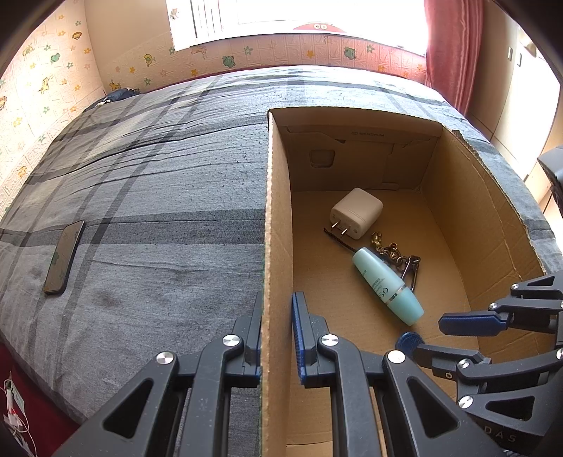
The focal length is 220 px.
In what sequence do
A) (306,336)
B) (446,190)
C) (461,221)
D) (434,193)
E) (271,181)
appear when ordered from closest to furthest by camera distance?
(306,336), (271,181), (461,221), (446,190), (434,193)

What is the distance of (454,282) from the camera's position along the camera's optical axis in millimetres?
182

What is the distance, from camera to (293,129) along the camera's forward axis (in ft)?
0.676

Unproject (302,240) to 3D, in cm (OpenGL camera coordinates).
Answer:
(2.6, 0.3, -22.9)

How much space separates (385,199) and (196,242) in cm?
24.3

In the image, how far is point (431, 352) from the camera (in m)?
0.100

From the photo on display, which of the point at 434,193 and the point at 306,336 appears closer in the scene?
the point at 306,336

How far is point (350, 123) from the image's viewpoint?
19.8 centimetres

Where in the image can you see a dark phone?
(64, 258)

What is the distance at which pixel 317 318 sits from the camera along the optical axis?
3.83 inches

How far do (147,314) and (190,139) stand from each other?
1.231 feet

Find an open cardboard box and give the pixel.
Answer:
(278, 197)

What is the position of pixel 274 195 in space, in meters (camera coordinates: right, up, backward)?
(-0.002, 0.027, -0.122)

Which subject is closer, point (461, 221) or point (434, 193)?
point (461, 221)

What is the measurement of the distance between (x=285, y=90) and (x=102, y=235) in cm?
59.8

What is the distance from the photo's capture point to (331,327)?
0.577 feet

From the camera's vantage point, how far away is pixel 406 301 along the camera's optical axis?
15.7cm

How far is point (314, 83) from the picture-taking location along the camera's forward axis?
552 millimetres

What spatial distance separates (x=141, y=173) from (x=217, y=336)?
0.350 metres
